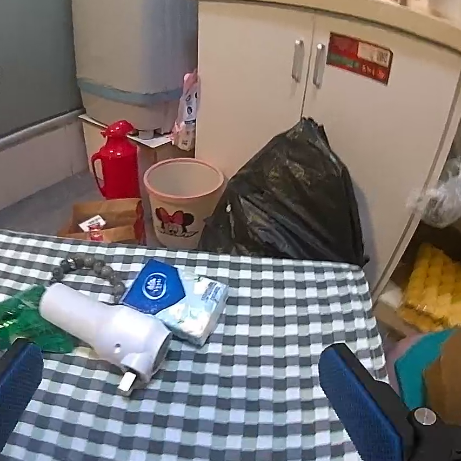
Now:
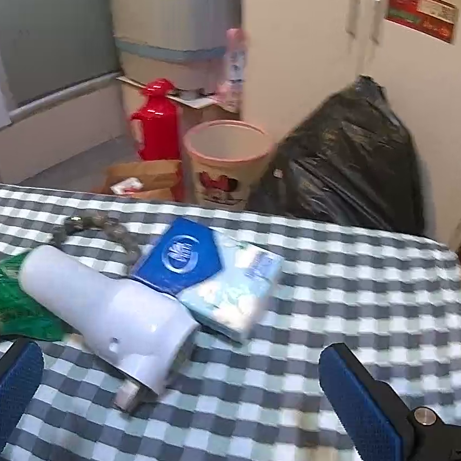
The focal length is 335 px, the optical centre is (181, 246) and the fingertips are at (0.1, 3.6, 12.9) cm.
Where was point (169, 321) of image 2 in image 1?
[153, 331]
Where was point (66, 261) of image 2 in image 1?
[74, 295]
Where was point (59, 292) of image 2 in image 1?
[71, 317]
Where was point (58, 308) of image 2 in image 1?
[71, 328]
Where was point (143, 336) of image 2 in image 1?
[136, 341]
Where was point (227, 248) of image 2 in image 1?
[188, 280]
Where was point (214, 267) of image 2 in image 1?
[180, 294]
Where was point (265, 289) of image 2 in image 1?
[216, 308]
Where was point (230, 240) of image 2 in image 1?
[189, 275]
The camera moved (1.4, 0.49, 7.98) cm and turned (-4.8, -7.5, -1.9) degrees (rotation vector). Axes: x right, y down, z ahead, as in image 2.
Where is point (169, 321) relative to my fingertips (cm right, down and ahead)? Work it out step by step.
Same point in image 1: (153, 331)
Lens distortion: small
Corrected for the turn = (153, 331) rotated by (4.8, 7.5, 1.9) degrees = (195, 301)
Disparity in x = 195 - 169 = 26 px
Pixels from centre = 195 - 181 = 14 px
Depth = (focal length * move right - pixels from centre * move ahead) / disparity = (335 * 1.4 - 14 * 7.98) / 26 = (469 - 111.72) / 26 = 357.28 / 26 = 13.7 cm
Right of the camera = (x - centre x) * depth / focal length = (169 - 181) * 13.7 / 335 = -0.5 cm
Down from the camera = (y - centre y) * depth / focal length = (321 - 246) * 13.7 / 335 = 3.1 cm
From the fingertips = (right, down, depth) - fingertips = (-0.5, 3.1, 13.7) - (0.1, 3.6, 12.9) = (-0.6, -0.5, 0.8) cm
Between the fingers? maybe
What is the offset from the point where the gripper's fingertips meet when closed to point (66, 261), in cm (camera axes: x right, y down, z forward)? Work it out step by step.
Same point in image 1: (74, 295)
Lens distortion: small
Corrected for the turn = (74, 295) rotated by (4.8, 7.5, 1.9) degrees = (120, 263)
Disparity in x = 120 - 66 = 54 px
Pixels from centre = 120 - 181 = -61 px
Depth = (focal length * move right - pixels from centre * move ahead) / disparity = (335 * 1.4 - (-61) * 7.98) / 54 = (469 - (-486.78)) / 54 = 955.78 / 54 = 17.7 cm
Right of the camera: about -6.3 cm
Down from the camera: about 0.8 cm
From the fingertips = (right, down, depth) - fingertips = (-6.3, 0.8, 17.7) - (0.1, 3.6, 12.9) = (-6.4, -2.8, 4.8) cm
Between the fingers? no
